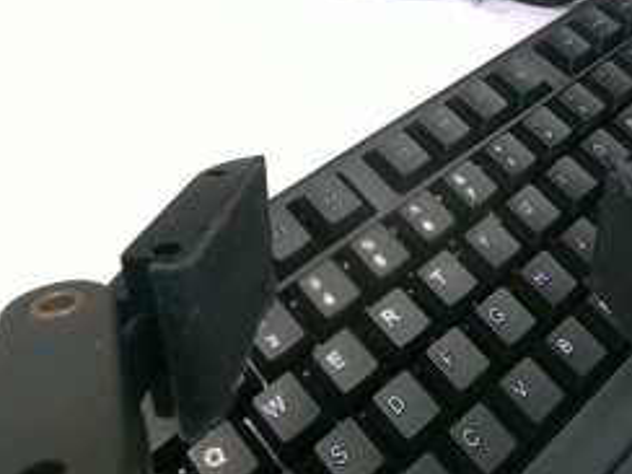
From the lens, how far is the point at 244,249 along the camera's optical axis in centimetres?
10.2

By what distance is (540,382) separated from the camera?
14.3cm

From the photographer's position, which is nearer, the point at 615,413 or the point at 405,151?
the point at 615,413

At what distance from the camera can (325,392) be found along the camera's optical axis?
14.7 cm

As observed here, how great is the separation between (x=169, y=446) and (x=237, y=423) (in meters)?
0.02

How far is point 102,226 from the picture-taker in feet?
0.64

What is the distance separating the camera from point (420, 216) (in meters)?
0.17

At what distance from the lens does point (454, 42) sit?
9.32 inches

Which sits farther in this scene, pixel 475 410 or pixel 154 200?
pixel 154 200

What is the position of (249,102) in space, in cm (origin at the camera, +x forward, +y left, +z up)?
(22.0, 2.4, 5.1)

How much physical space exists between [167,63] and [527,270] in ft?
0.52

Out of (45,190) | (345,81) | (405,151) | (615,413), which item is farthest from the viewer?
(345,81)

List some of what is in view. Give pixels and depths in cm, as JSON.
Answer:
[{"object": "letter keys", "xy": [418, 330], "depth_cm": 15.0}]

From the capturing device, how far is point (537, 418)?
0.454 ft

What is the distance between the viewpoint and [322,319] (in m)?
0.15

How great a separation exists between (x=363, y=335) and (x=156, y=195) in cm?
9.0

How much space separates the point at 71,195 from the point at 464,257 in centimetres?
13.2

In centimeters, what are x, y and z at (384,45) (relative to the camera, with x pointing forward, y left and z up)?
(23.6, -2.9, 8.0)
